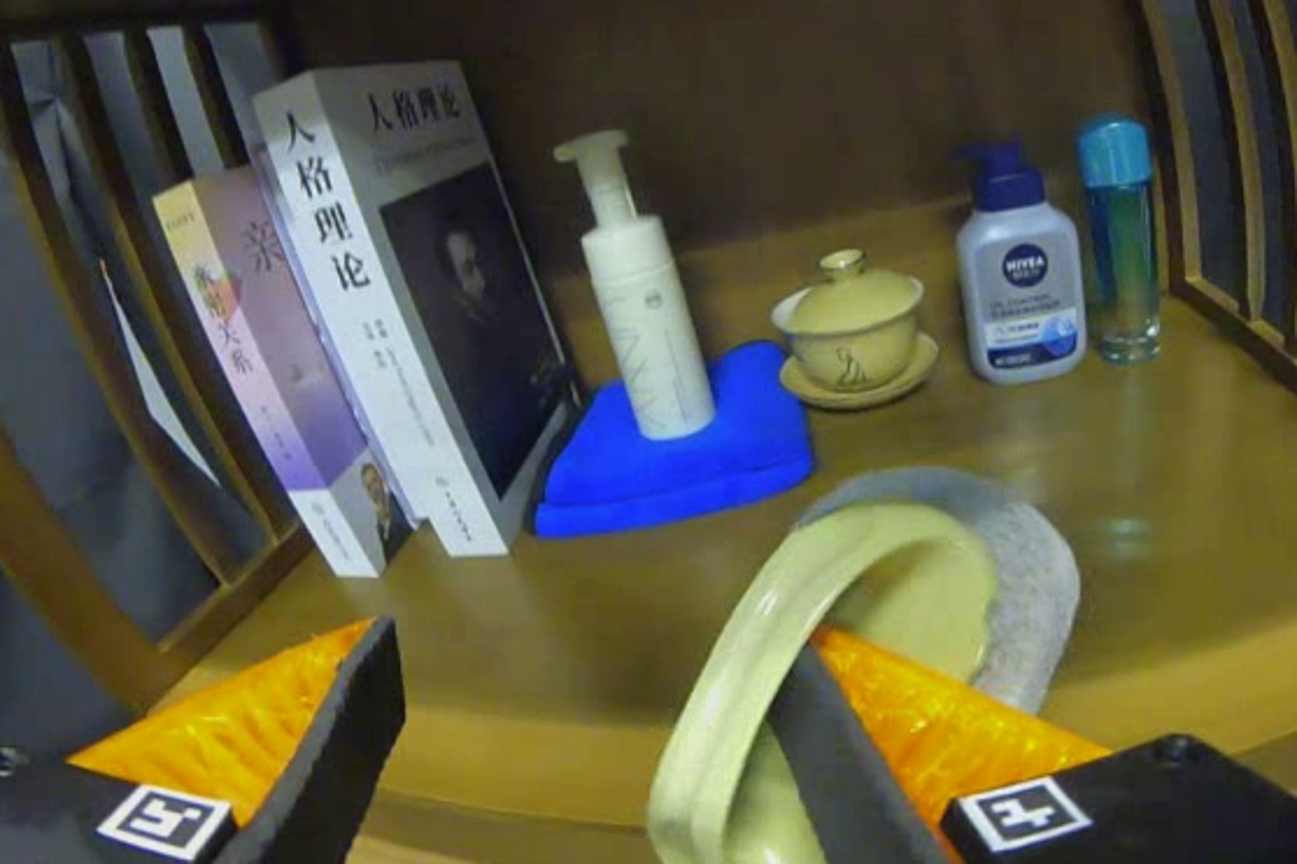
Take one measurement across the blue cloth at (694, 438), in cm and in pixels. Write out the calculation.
Physical size ≈ 13.2 cm
Edge pixels: (545, 484), (802, 406)
Size in the image = √((802 - 545)² + (484 - 406)²) = 269 px
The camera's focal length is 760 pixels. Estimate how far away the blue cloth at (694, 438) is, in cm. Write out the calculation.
Distance from the camera = focal length × physical size / size in the image = 760 × 13.2 / 269 = 37.3 cm
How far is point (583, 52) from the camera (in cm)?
44.2
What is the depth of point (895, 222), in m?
0.43
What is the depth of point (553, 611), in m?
0.30
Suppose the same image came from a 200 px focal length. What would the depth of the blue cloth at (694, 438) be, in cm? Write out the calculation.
Distance from the camera = focal length × physical size / size in the image = 200 × 13.2 / 269 = 9.8 cm
